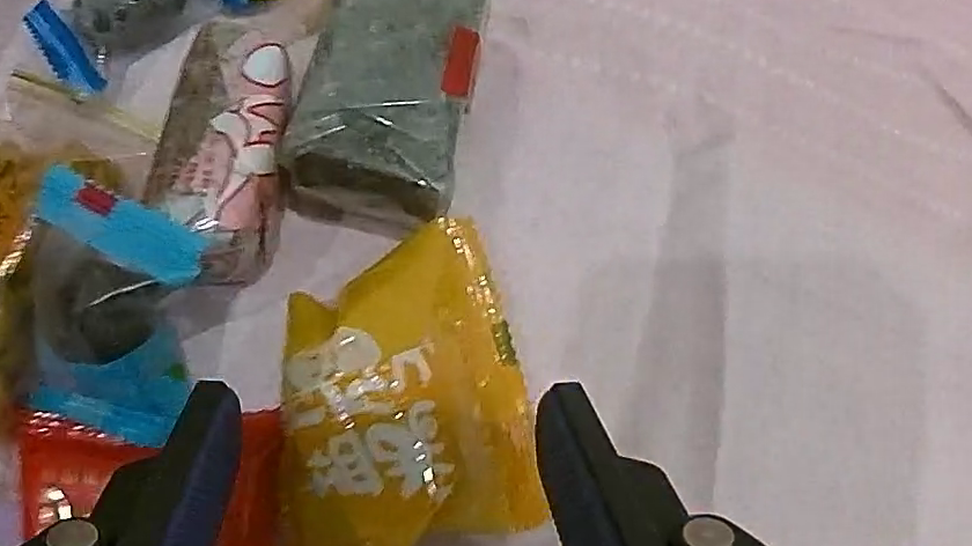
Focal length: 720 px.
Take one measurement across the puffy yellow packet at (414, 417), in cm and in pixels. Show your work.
Real size ~ 4.0 cm
Edge pixels: (286, 441), (527, 397)
Size in pixels = sqrt((527 - 286)**2 + (441 - 397)**2) = 245 px
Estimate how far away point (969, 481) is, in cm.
13.2
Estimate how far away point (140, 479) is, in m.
0.09
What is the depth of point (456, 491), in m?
0.10
